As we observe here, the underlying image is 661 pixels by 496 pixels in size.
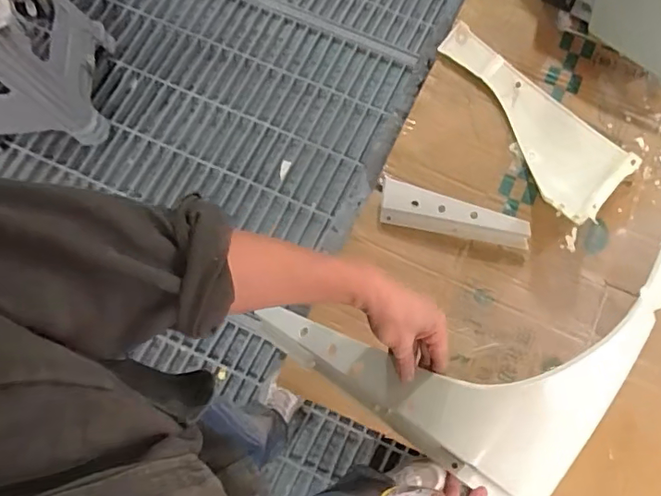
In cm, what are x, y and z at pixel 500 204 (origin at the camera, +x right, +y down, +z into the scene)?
(28.6, -7.3, 84.2)

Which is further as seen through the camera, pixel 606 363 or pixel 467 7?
pixel 467 7

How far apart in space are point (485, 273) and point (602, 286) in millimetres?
192

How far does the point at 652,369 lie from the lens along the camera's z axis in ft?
2.402

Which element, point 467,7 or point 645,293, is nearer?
point 645,293

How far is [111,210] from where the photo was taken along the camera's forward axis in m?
0.374

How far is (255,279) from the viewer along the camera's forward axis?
17.86 inches

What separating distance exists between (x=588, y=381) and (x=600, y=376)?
0.059 ft

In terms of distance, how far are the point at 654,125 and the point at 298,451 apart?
1.122 m

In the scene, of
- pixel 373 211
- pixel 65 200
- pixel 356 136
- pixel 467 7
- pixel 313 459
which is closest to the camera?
pixel 65 200

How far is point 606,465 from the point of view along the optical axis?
2.327ft

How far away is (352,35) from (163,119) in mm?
656

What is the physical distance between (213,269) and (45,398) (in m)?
0.141

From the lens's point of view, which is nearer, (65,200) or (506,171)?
(65,200)

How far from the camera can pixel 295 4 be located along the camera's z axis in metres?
1.766

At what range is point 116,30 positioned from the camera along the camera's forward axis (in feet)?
6.026

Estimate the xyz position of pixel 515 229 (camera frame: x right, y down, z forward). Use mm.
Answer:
(295, -29, 796)

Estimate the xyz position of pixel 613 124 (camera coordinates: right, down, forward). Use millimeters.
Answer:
(505, -222, 866)

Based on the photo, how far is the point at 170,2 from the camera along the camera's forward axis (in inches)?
71.66

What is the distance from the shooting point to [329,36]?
1701mm

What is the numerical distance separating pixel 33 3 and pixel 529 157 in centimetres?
132.9

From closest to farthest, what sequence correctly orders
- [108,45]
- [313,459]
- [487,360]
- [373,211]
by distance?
[487,360]
[373,211]
[313,459]
[108,45]

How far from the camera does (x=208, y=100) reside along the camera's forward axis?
1707mm
